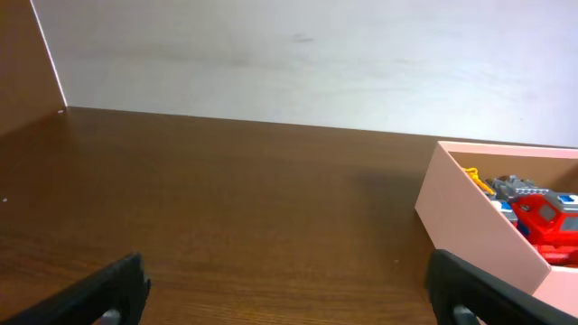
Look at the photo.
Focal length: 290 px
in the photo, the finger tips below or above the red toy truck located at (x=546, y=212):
below
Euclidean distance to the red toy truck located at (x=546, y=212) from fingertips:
32.9 cm
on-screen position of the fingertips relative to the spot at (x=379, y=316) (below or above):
above
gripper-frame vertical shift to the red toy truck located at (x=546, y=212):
10.2 cm down
